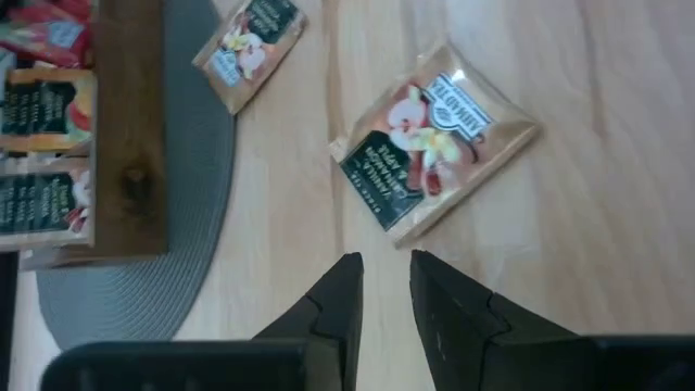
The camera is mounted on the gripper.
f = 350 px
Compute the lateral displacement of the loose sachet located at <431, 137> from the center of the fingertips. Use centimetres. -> right 2.5 cm
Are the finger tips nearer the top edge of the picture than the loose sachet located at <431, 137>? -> no
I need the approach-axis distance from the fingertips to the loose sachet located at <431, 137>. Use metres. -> 0.055 m
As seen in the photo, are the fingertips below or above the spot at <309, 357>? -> above
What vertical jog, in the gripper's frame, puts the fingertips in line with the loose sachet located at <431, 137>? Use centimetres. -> up 2.9 cm
